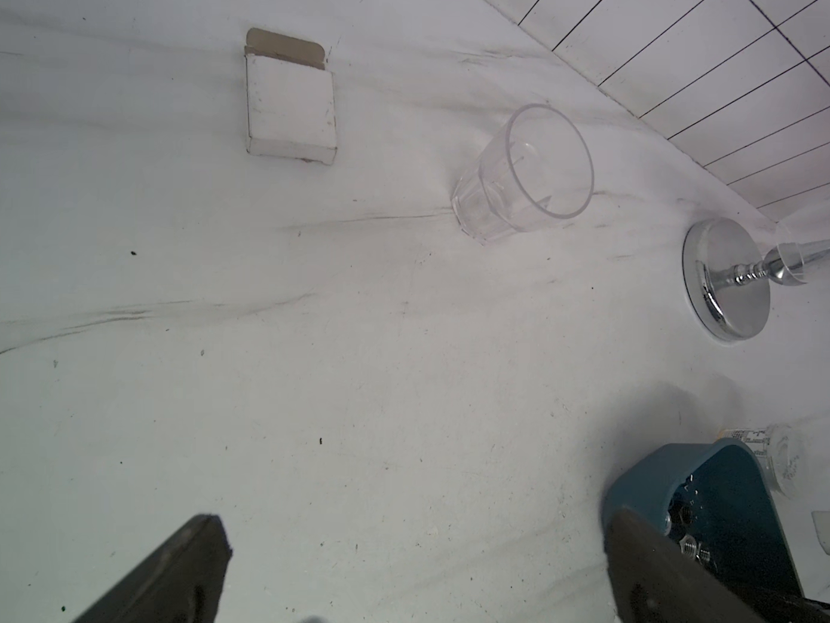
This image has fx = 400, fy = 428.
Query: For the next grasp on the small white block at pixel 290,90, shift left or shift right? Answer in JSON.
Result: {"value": "left"}
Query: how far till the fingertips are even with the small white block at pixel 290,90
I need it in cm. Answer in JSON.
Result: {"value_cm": 25.8}
